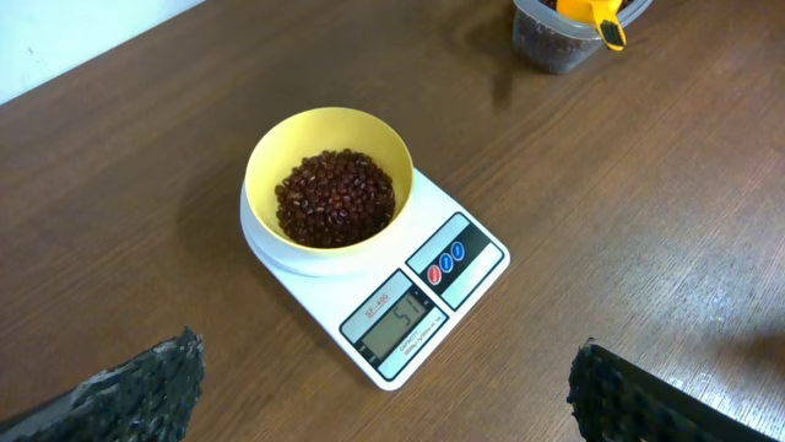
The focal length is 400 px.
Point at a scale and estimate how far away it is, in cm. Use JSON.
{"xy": [388, 307], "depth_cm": 30.9}
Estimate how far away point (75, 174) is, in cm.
37.7
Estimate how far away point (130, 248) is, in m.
0.346
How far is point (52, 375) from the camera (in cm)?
29.9
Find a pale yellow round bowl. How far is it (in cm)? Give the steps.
Position in the image: (328, 128)
Endpoints: (274, 235), (385, 124)
Span in the image = sqrt((385 - 274)^2 + (235 - 124)^2) = 157 px
Physical span: about 12.0 cm
Distance = focal length * physical span / span in the image = 400 * 12.0 / 157 = 30.6 cm
